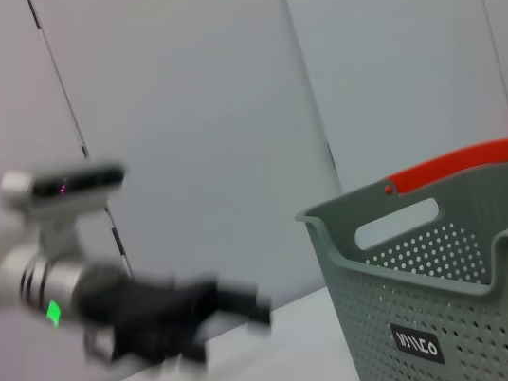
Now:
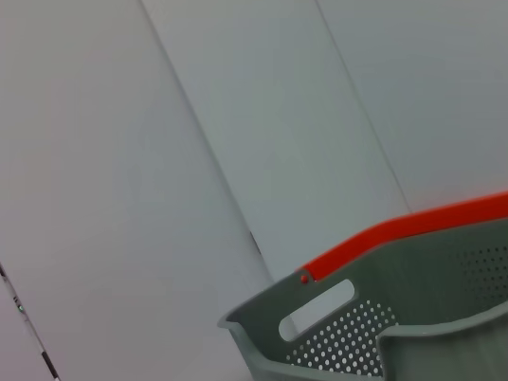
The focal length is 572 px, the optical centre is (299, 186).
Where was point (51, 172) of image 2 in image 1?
[139, 51]
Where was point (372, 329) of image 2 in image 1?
[451, 254]
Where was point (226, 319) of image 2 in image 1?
[306, 214]
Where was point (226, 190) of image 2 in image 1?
[308, 98]
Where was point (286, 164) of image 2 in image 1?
[380, 73]
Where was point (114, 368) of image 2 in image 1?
[179, 255]
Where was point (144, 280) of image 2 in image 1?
[217, 175]
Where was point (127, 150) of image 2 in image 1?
[215, 40]
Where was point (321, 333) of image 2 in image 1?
[397, 248]
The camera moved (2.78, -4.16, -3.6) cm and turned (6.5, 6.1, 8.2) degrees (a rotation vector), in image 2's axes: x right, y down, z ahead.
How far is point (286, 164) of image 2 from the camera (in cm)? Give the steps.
Match in image 1: (380, 73)
Lens distortion: small
Without the rotation = (380, 73) rotated by (-6.5, -6.1, -8.2) degrees = (306, 134)
Shift in y = 134 − 164 = -30 px
Pixels from centre = 134 − 186 = -52 px
Depth = (focal length × move down − pixels from centre × move ahead) / shift = (572 × (-4.16) − (-52) × (-3.6)) / (-30) = (-2379.52 − 187.2) / (-30) = -2566.72 / (-30) = 85.6 cm
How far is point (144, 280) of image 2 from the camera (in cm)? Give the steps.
Match in image 1: (217, 175)
Lens distortion: small
Without the rotation = (217, 175) rotated by (-6.5, -6.1, -8.2) degrees = (157, 257)
Shift in y = 257 − 280 = -23 px
Pixels from centre = 257 − 186 = 71 px
Depth = (focal length × move down − pixels from centre × move ahead) / shift = (572 × (-4.16) − 71 × (-3.6)) / (-23) = (-2379.52 − (-255.6)) / (-23) = -2123.92 / (-23) = 92.3 cm
